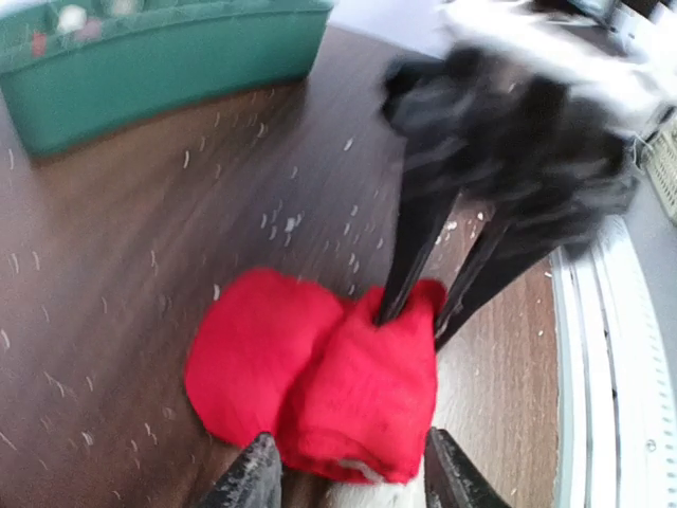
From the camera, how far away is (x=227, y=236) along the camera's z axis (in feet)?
0.62

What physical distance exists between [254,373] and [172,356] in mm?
41

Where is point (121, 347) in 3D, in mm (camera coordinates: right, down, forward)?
(-103, 38, 136)

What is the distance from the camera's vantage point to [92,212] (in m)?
0.17

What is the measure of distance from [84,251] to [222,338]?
3.92 inches

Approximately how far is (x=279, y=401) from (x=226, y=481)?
0.06m

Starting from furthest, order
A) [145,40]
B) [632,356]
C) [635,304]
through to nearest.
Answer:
[635,304] → [632,356] → [145,40]

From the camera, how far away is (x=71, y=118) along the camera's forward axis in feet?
0.59

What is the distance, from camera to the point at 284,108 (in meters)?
0.29

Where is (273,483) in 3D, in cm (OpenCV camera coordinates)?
(-2.1, 6.1, 8.5)

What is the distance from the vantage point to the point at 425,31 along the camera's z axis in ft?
1.63

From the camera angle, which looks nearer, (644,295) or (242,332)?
(242,332)

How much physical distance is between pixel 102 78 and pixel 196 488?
24.6 cm

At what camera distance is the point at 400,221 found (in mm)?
125

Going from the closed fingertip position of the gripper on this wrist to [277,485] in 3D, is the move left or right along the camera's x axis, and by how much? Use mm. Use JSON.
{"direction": "left", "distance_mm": 22}

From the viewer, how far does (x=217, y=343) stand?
0.464ft

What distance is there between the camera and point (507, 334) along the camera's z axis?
0.19 meters

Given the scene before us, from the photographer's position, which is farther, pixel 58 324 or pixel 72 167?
pixel 72 167

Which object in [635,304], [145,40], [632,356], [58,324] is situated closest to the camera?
[58,324]

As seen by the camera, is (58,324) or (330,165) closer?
(58,324)

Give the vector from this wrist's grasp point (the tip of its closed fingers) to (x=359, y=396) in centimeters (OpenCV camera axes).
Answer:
(0.3, -0.7, 2.3)

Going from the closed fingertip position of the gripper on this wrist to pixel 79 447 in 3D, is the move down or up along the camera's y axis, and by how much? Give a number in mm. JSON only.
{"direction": "down", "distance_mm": 23}

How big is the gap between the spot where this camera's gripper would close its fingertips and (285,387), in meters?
0.04

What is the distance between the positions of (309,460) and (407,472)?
36 millimetres

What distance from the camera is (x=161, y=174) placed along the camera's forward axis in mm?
206

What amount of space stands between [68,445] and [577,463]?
9.87 inches

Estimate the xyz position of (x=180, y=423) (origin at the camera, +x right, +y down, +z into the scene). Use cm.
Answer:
(-6.9, 6.5, 12.5)
